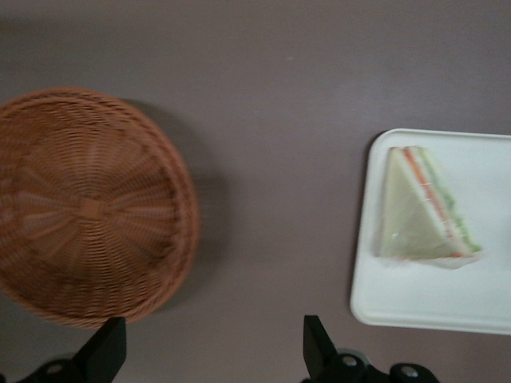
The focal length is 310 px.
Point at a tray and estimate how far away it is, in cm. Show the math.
Pixel: (405, 294)
Endpoints: (430, 328), (442, 131)
Size in pixels = sqrt((442 - 430)^2 + (328 - 131)^2) = 197 px
Real size ≈ 26.9 cm
Depth = focal length * real size / size in pixels = 310 * 26.9 / 197 = 42.3 cm
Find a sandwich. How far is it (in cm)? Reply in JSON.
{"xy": [425, 227], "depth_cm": 35.3}
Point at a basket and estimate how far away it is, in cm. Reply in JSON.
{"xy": [100, 211], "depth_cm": 41.1}
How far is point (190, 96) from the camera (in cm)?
39.1
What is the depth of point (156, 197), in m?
0.403
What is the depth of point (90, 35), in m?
0.384
